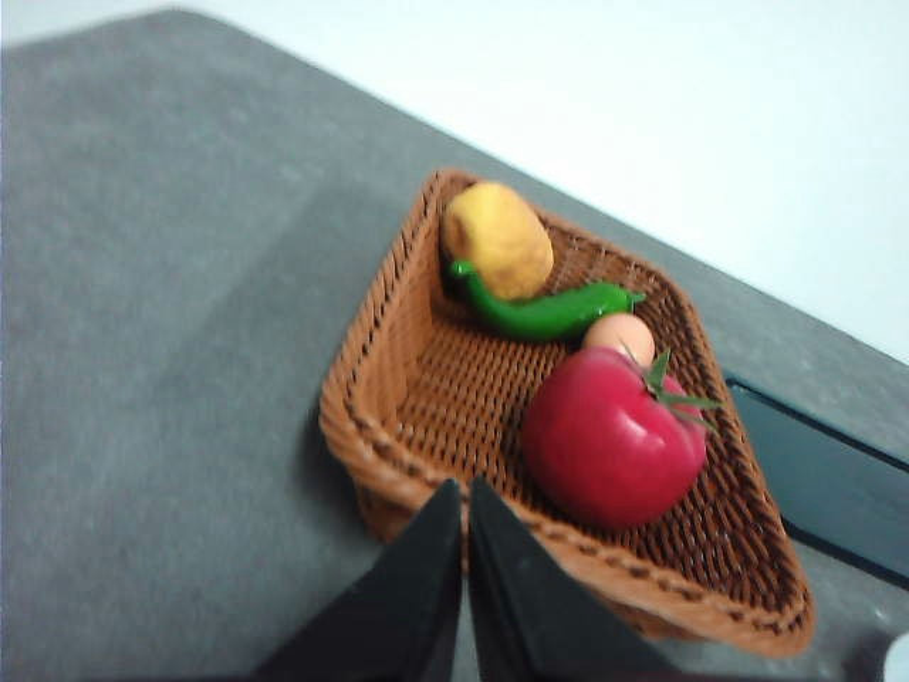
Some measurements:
What's the camera depth reading for the green pepper?
0.394 m
Tell me how wide the red tomato is.
0.073 m
Say which is more distant from the camera: the red tomato or the brown wicker basket.
the brown wicker basket
